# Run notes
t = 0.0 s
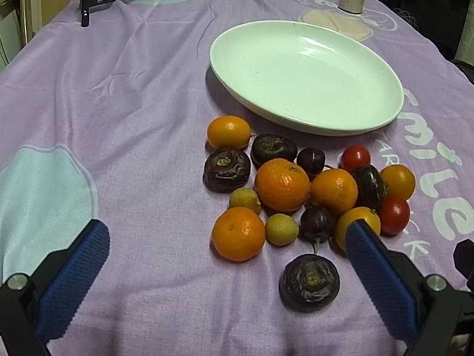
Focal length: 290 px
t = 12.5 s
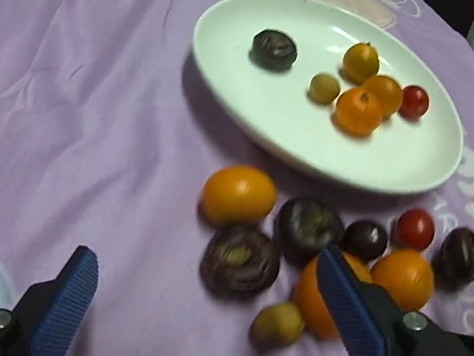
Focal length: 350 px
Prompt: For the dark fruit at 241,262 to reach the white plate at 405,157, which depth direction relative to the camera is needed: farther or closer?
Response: Farther

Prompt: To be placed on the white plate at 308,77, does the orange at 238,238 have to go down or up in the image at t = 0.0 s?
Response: Up

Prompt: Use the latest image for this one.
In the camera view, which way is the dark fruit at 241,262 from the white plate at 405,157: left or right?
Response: Left

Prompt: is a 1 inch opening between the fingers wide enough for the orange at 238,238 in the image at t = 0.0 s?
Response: No

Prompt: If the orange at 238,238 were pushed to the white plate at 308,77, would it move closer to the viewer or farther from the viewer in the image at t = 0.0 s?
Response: Farther

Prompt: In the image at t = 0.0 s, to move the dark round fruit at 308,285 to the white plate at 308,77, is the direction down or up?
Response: Up

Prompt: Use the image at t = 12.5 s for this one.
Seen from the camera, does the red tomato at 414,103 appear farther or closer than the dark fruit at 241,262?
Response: Farther

